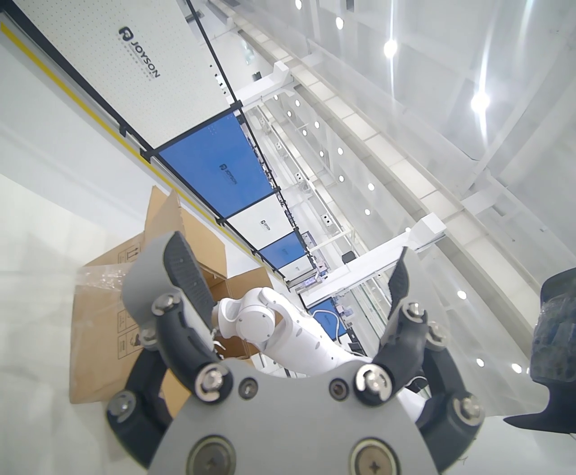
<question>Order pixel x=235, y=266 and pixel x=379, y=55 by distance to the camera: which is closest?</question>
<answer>pixel x=235, y=266</answer>
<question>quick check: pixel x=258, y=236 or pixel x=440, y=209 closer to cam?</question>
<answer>pixel x=258, y=236</answer>
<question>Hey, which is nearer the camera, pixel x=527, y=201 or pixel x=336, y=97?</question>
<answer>pixel x=527, y=201</answer>
